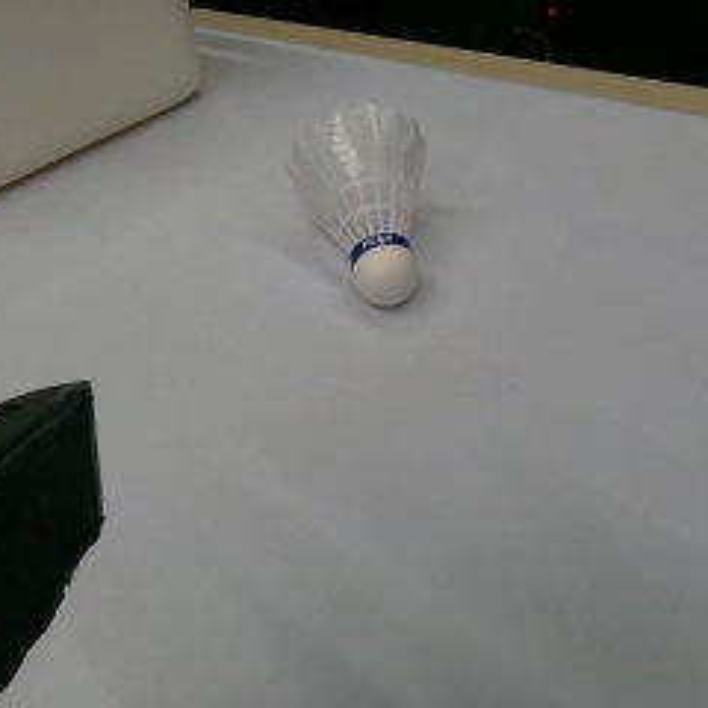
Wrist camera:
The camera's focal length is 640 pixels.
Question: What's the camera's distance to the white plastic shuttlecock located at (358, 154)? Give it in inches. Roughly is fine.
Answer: 10 in

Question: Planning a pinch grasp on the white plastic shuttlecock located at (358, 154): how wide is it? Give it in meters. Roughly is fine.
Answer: 0.05 m

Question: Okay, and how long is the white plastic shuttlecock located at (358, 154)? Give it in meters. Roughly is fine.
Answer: 0.07 m

